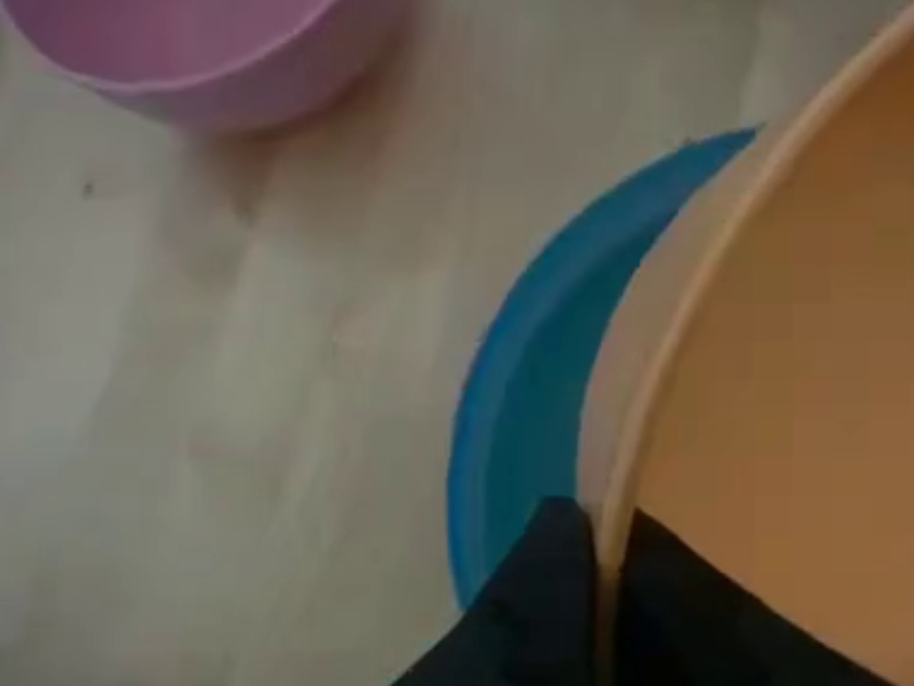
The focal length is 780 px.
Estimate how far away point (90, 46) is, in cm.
27.6
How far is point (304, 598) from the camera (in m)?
0.273
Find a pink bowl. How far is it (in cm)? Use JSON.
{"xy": [222, 42], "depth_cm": 30.7}
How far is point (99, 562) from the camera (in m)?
0.289
